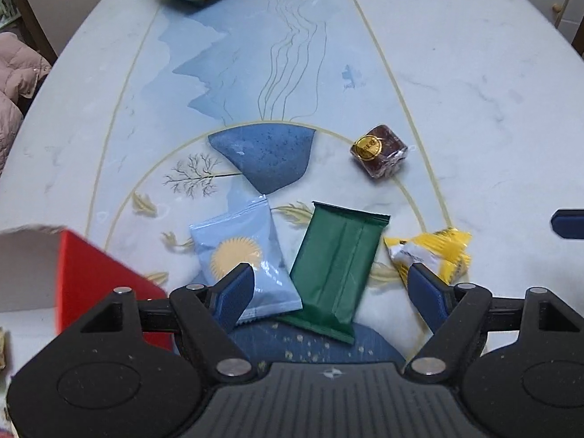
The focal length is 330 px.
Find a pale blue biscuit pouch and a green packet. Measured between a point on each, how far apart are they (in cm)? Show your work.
Pale blue biscuit pouch: at (230, 239), depth ≈ 21.3 cm
Green packet: at (341, 241), depth ≈ 21.7 cm
Difference across the image ≈ 7.4 cm
Depth difference = 21.7 − 21.3 = 0.4 cm
Distance = √(difference across the image² + depth difference²) = √(7.4² + 0.4²) = 7.4 cm
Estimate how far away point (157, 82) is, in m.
0.317
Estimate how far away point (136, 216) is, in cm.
23.6
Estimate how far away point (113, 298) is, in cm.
8.5
